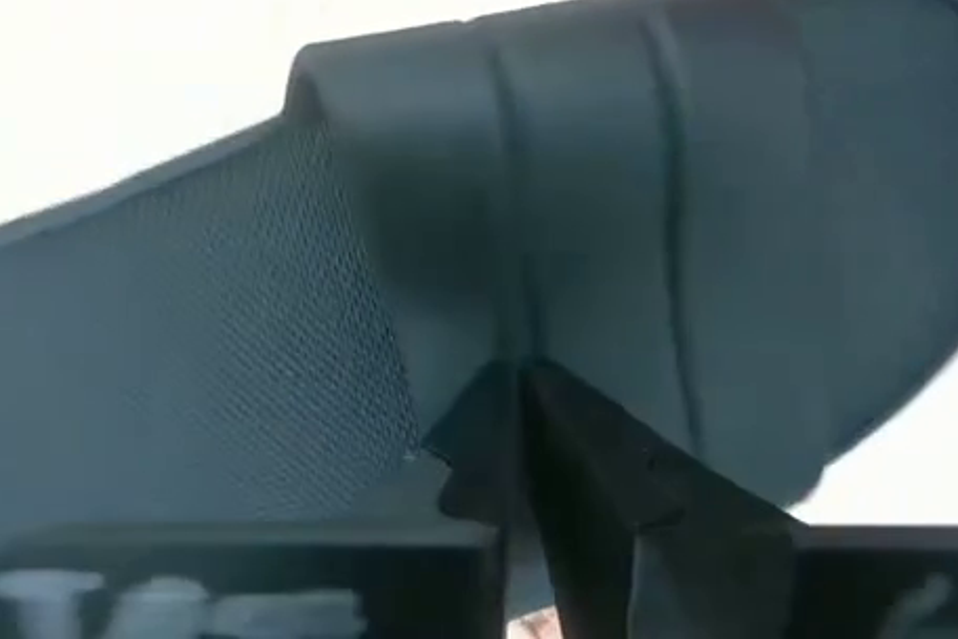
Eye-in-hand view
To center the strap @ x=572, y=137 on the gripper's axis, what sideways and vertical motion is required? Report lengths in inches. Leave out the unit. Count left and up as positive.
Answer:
(-0.4, 1.3)
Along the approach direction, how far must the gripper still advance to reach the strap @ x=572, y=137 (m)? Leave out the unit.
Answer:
0.026
